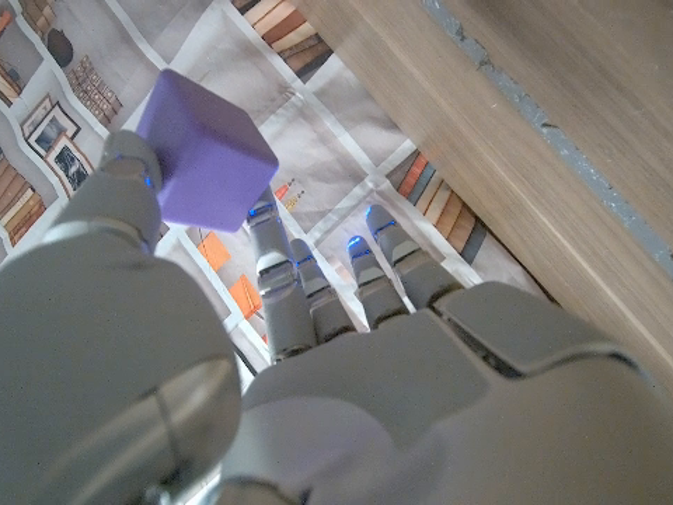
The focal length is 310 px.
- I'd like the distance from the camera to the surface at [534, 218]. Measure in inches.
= 12.5
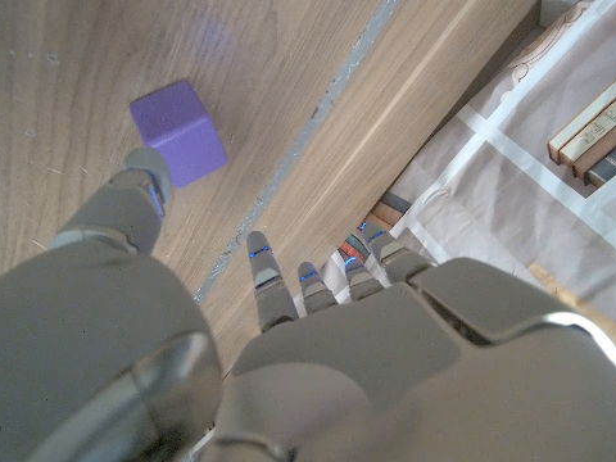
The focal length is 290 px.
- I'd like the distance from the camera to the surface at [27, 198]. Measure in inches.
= 7.8
